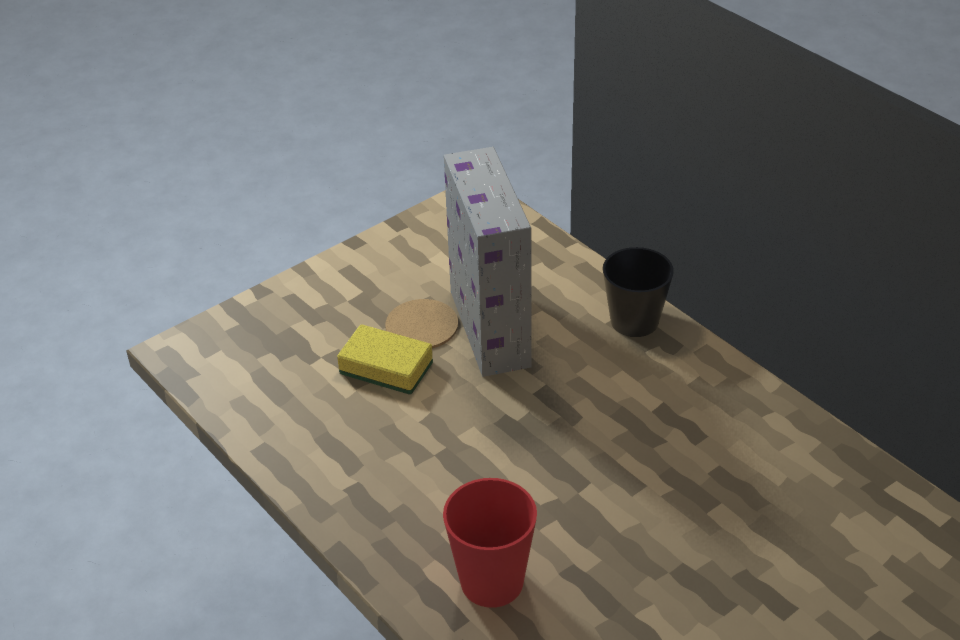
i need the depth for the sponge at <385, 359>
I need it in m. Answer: 1.55 m
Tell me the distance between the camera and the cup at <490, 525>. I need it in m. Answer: 1.34 m
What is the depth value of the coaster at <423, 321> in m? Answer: 1.63 m
